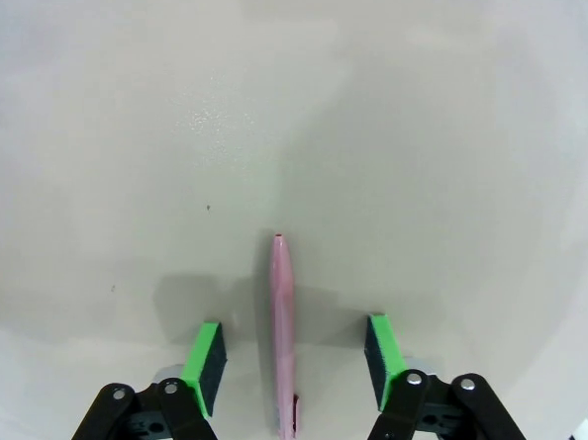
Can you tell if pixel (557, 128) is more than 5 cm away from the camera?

Yes.

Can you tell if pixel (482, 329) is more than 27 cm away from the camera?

No.

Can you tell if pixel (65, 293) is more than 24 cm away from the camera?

No.

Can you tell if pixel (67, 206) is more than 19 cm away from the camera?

No.

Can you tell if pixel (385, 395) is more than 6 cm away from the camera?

Yes.

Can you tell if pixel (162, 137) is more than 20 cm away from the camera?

No.

